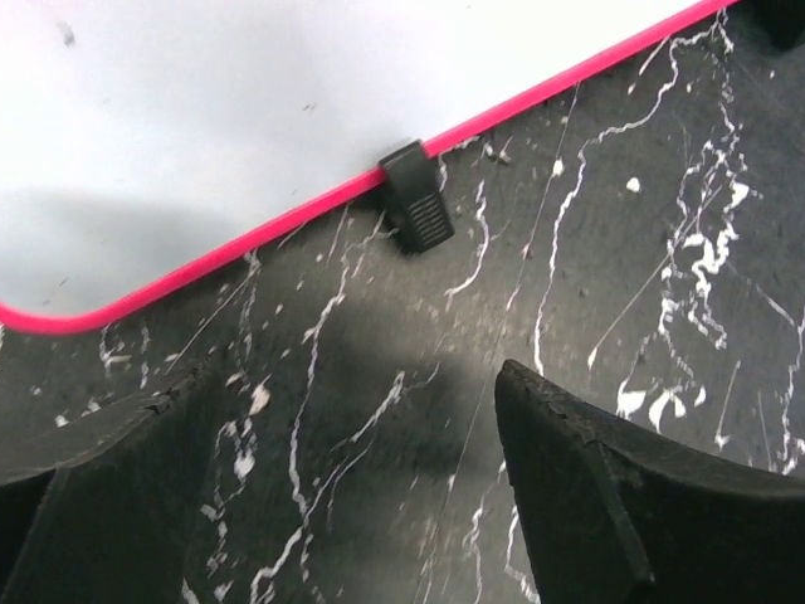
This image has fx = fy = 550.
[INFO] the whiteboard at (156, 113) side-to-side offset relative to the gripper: 1.8 inches to the left
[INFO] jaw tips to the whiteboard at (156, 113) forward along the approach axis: 1.2 inches
